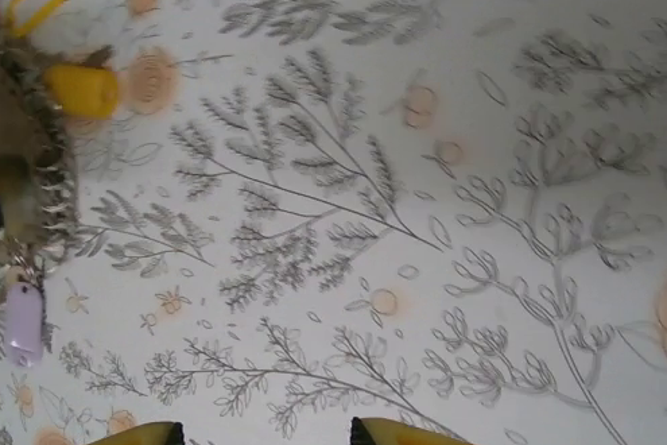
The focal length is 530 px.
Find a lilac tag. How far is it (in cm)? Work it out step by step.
Pixel: (24, 322)
Edge pixels: (24, 282), (24, 366)
Span in pixels = 366 - 282 = 84 px
True span ≈ 4.7 cm
Depth = focal length * true span / span in pixels = 530 * 4.7 / 84 = 29.7 cm
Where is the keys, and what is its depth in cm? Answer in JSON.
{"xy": [82, 91], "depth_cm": 24.6}
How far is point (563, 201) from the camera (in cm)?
15.5
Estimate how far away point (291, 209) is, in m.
0.201
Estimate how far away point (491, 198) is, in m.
0.166
